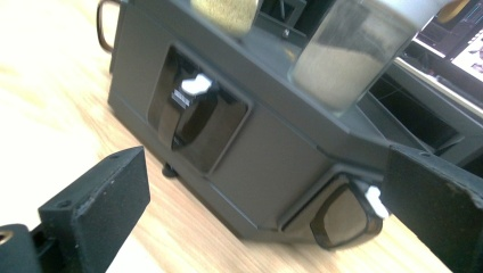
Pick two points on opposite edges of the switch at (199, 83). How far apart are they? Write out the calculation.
Real span ≈ 1.7 cm
Edges: (183, 91), (209, 79)
Span in pixels = √((209 - 183)² + (91 - 79)²) = 29 px
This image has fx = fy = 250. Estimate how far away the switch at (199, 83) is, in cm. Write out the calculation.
Distance from the camera = focal length · real span / span in pixels = 250 · 1.7 / 29 = 14.7 cm
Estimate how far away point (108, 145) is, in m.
0.194
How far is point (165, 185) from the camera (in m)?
0.191
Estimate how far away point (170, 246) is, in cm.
15.7
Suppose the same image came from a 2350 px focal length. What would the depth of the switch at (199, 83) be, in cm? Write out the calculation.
Distance from the camera = focal length · real span / span in pixels = 2350 · 1.7 / 29 = 137.8 cm
